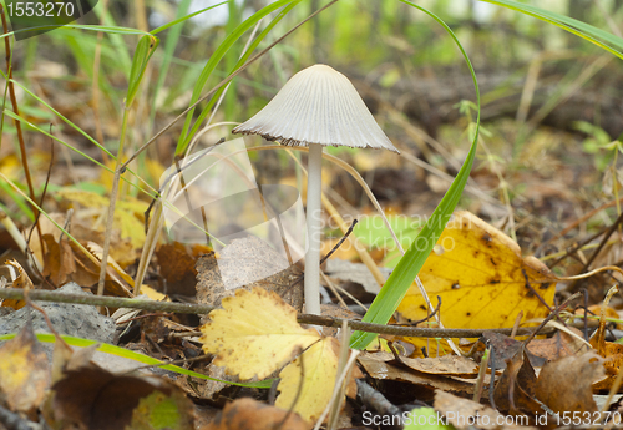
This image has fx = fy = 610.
how far is the yellow birch leaf at pixel (480, 278) from the point at (462, 233) in real life
Answer in mm. Return JSON.
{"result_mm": 18}
Where along the depth axis is the white mushroom at pixel (317, 127), counting from the camera? Answer in mm. Return JSON.
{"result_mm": 178}
Depth estimate for the mushroom stem at pixel (313, 229), please. Answer in mm. Return JSON.
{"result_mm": 194}
The point at (501, 261) or the point at (223, 319), which one's closer? Return JSON.
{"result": "point at (223, 319)"}
